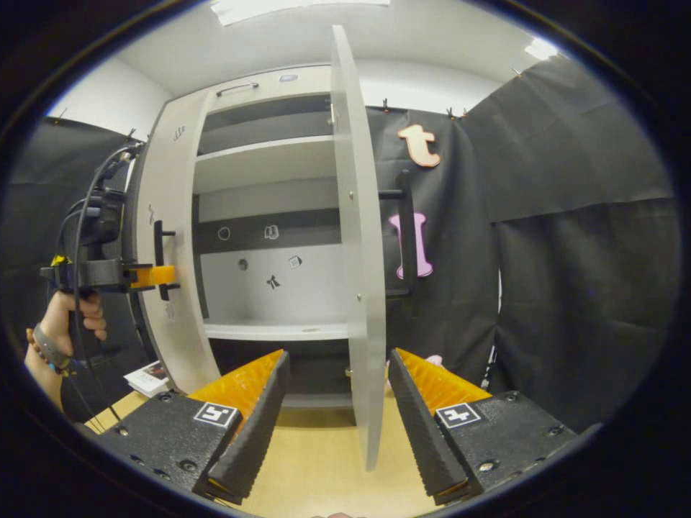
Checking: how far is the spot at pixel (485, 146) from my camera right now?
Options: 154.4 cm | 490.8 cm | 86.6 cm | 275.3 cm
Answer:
86.6 cm
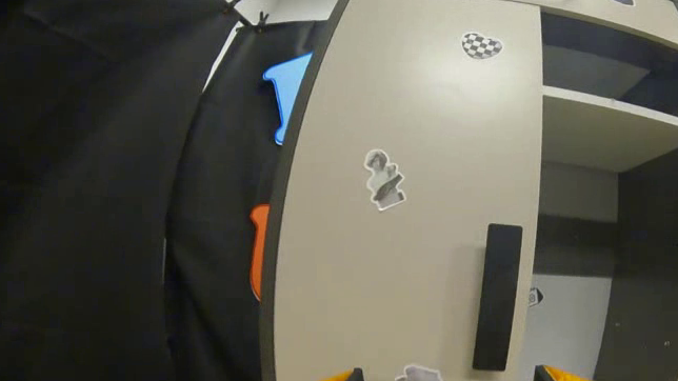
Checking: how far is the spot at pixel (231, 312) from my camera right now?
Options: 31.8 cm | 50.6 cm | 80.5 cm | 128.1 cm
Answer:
80.5 cm
